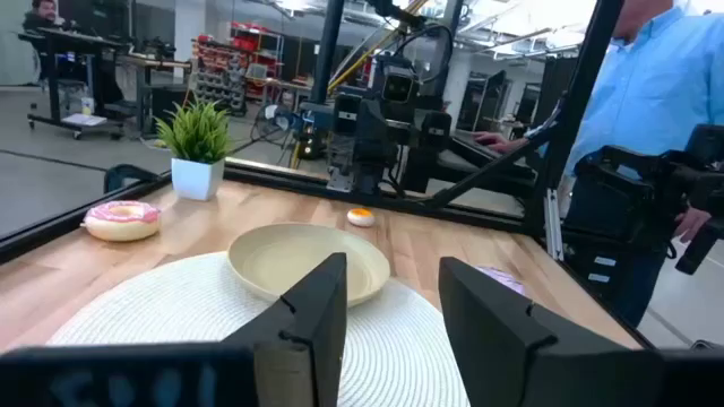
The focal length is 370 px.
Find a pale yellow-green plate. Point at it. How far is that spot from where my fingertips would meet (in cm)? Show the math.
Where the fingertips would meet: at (399, 270), depth ≈ 11.0 cm
Pale yellow-green plate: at (277, 252), depth ≈ 46.5 cm
Ahead = object depth - fingertip depth = 46.5 - 11.0 = 35.5 cm
Right of the fingertips ≈ -12.1 cm
Down from the fingertips ≈ 3.9 cm
Distance = sqrt(ahead^2 + right^2 + down^2) = sqrt(35.5^2 + (-12.1)^2 + 3.9^2) = 37.7 cm
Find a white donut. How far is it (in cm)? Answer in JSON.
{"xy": [121, 221], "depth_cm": 42.3}
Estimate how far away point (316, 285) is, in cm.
8.3
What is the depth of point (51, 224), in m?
0.411
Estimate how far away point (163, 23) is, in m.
4.000
